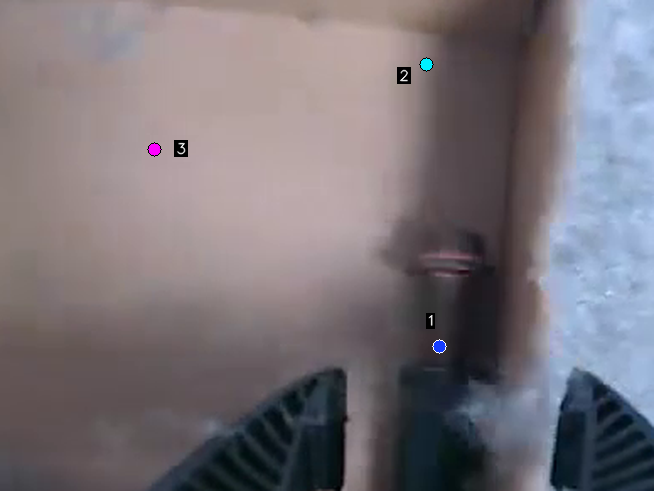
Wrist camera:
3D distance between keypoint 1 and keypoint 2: 7.3cm.
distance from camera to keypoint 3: 19.7cm.
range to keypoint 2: 19.2cm.
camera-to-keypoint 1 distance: 16.9cm.
